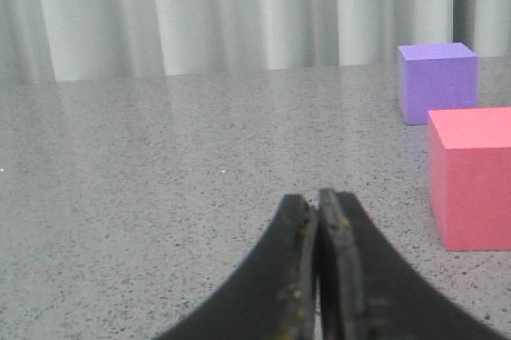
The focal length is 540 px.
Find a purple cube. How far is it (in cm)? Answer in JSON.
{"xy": [438, 81], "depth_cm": 47.3}
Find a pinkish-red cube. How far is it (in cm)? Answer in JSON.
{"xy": [497, 178], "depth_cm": 28.1}
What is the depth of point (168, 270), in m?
0.296
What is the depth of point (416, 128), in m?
0.475
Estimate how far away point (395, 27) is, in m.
0.733
